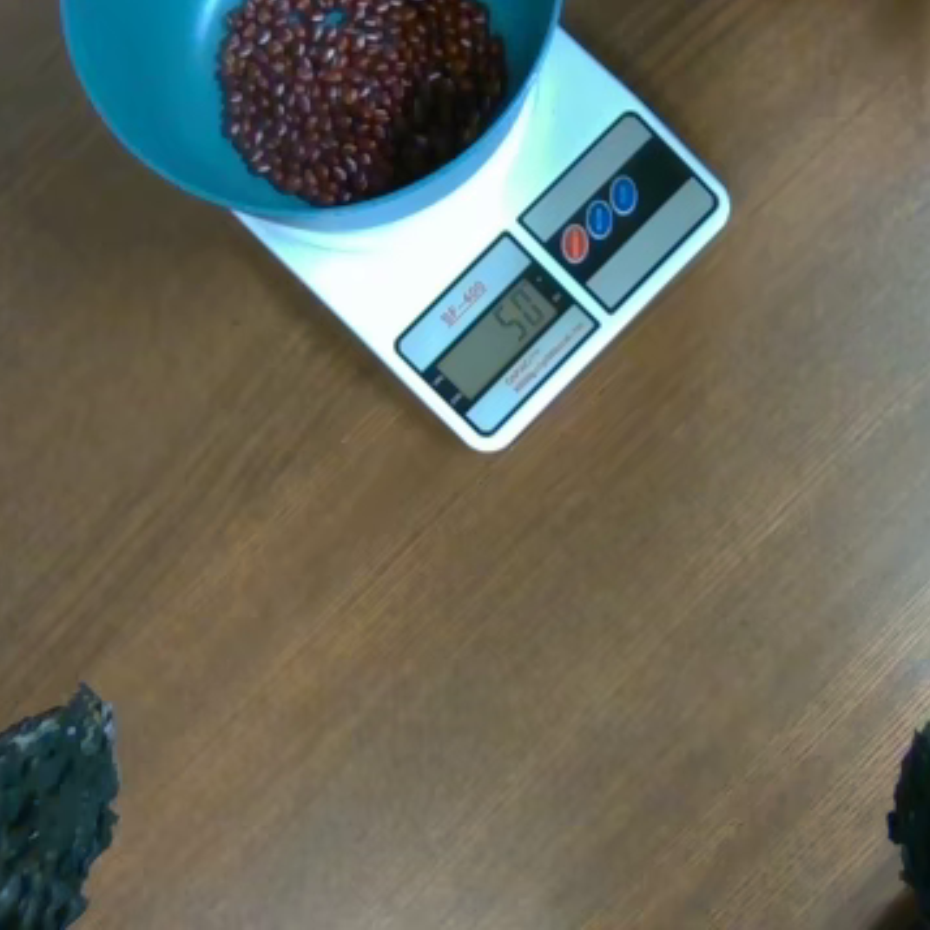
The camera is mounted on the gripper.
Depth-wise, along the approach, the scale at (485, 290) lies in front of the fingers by 0.275 meters.
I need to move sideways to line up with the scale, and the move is 0.015 meters to the left.
